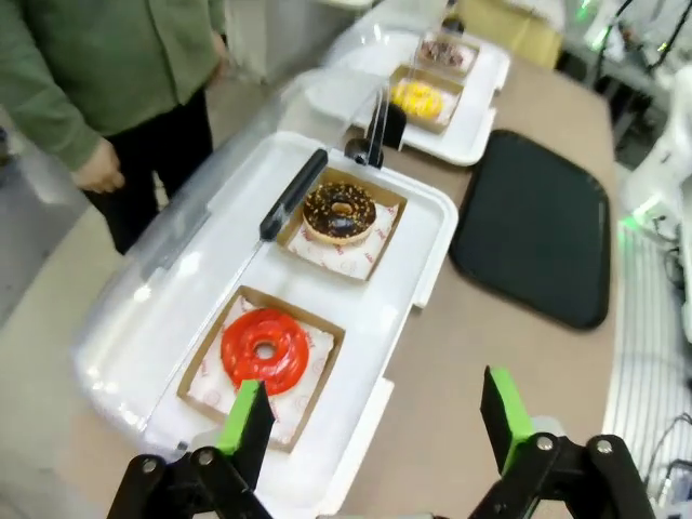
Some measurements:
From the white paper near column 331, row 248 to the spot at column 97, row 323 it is 29.7 cm.
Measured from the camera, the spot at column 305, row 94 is 39.4 cm away.
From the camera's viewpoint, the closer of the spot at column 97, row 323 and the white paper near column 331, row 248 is the spot at column 97, row 323.
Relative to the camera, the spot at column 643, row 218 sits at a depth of 75.9 cm.
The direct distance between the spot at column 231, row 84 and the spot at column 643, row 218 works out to 186.4 cm.
